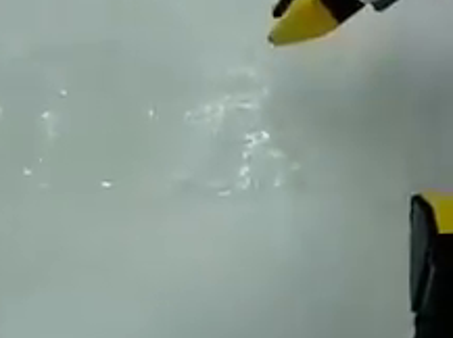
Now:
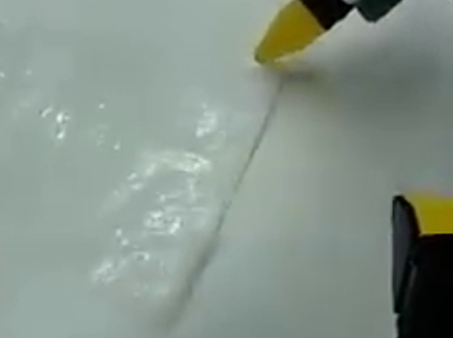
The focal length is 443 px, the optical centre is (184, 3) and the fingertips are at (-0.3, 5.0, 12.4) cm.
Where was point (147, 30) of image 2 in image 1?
[153, 52]
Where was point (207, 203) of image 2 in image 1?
[212, 212]
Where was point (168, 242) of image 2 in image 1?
[173, 249]
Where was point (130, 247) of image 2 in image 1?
[134, 255]
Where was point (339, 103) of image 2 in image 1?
[345, 117]
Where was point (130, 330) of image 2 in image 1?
[136, 335]
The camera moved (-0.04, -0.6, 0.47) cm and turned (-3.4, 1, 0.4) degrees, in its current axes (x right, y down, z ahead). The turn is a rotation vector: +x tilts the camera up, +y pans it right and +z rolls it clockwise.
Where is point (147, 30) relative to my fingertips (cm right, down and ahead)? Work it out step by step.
Same point in image 1: (153, 52)
Lens distortion: small
With the camera's turn undone = (153, 52) rotated by (3.4, -1, -0.4) degrees = (146, 26)
Parallax in y = 26 − 30 = -4 px, too small to triangulate
Depth ≈ 33.8 cm
Right of the camera = (x − centre x) × depth / focal length = (147 − 184) × 33.8 / 443 = -2.8 cm
Down from the camera = (y − centre y) × depth / focal length = (30 − 3) × 33.8 / 443 = 2.1 cm
From the fingertips = (right, down, depth) − fingertips = (-2.8, 2.1, 33.8) − (-0.3, 5.0, 12.4) = (-2.5, -2.9, 21.4) cm
Would closing now pinch that exact spot? no
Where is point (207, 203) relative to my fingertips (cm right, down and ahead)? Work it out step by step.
Same point in image 1: (212, 212)
Lens distortion: too large to triangulate
Depth ≈ 19.4 cm
Right of the camera ≈ 1.1 cm
Down from the camera ≈ 9.5 cm
From the fingertips = (right, down, depth) − fingertips = (1.1, 9.5, 19.4) − (-0.3, 5.0, 12.4) = (1.4, 4.5, 7.0) cm
Would closing now pinch that exact spot? no
